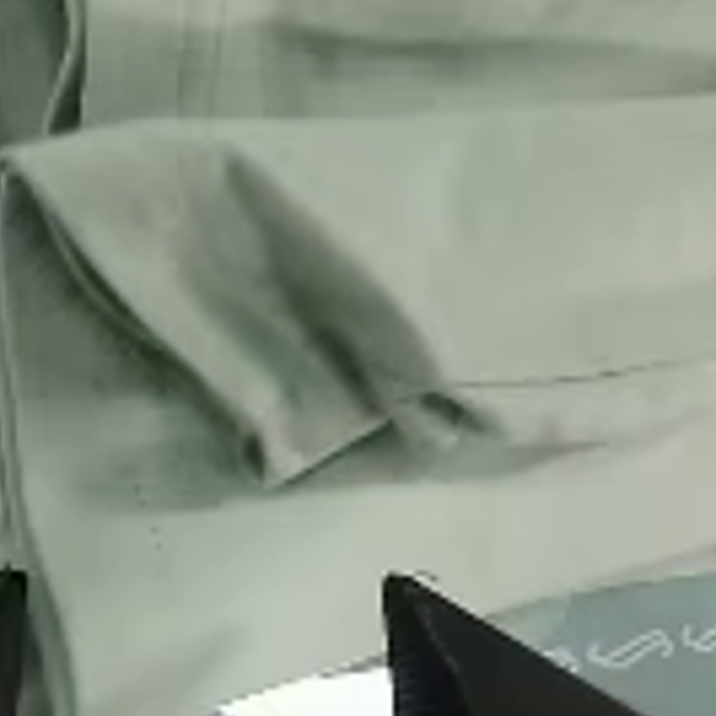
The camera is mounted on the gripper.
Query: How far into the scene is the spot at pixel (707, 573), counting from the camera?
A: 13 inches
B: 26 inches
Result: A: 13 inches
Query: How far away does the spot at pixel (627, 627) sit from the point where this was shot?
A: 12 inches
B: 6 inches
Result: A: 12 inches
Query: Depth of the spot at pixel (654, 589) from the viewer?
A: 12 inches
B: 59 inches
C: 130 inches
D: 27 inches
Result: A: 12 inches
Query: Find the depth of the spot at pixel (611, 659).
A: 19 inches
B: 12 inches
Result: B: 12 inches
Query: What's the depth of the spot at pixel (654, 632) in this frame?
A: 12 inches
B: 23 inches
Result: A: 12 inches
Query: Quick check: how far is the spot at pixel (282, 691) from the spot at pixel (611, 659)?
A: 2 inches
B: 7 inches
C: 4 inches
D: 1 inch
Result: C: 4 inches
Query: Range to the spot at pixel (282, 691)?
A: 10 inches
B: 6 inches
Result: A: 10 inches
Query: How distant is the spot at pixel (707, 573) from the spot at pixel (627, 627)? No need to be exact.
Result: 1 inch
